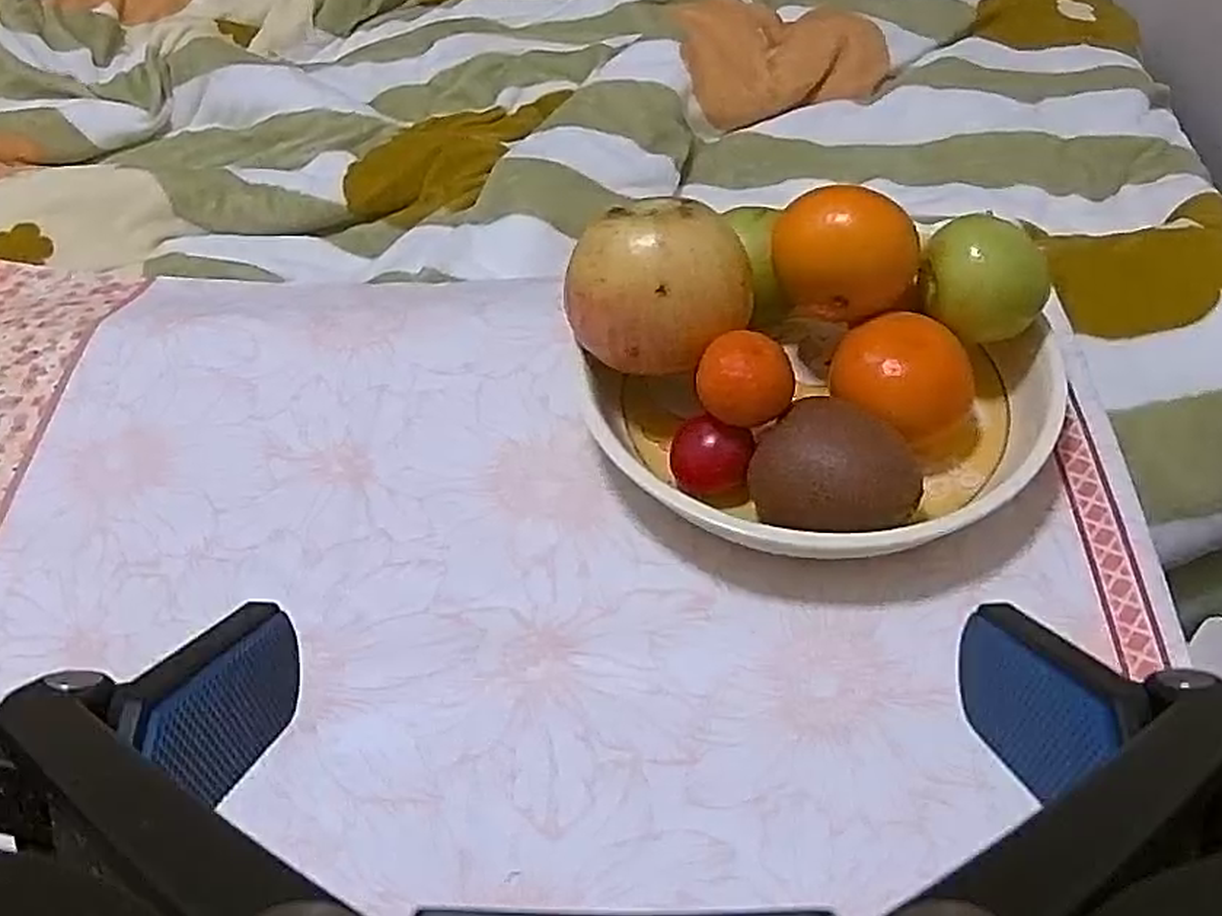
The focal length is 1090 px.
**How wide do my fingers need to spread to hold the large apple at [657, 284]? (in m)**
0.070 m

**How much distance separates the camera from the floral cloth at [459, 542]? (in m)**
0.407 m

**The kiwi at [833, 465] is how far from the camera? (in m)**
0.372 m

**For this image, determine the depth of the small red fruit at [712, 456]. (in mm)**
399 mm

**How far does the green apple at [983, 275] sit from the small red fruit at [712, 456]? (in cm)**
13.0 cm

